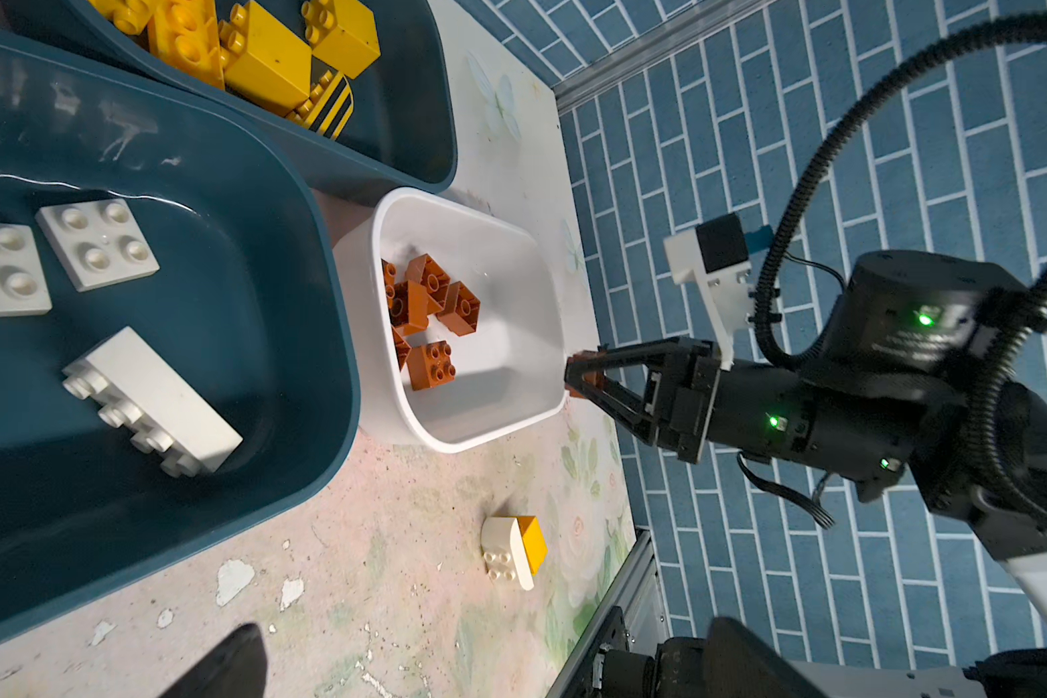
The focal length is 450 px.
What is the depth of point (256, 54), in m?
0.245
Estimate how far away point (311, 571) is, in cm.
27.1
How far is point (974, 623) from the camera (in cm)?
58.4
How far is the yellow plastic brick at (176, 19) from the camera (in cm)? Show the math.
Physical size ≈ 3.6 cm
Opposite edges: (148, 22), (216, 15)
Size in the image = sqrt((216 - 148)^2 + (22 - 15)^2) = 68 px
Depth = focal length * physical size / size in the image = 450 * 3.6 / 68 = 23.8 cm
